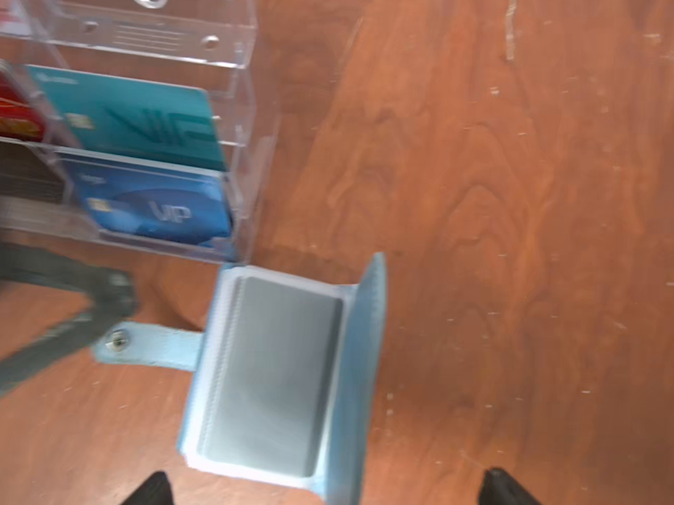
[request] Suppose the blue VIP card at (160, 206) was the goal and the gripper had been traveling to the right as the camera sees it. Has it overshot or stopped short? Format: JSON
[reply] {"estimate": "overshot"}
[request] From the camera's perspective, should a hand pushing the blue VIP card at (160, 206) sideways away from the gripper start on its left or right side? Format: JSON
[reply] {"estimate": "right"}
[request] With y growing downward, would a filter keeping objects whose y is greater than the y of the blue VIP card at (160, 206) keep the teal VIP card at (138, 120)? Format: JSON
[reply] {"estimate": "no"}
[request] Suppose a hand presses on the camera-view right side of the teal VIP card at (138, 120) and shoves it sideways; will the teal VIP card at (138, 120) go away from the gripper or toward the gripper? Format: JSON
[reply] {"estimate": "away from the gripper"}
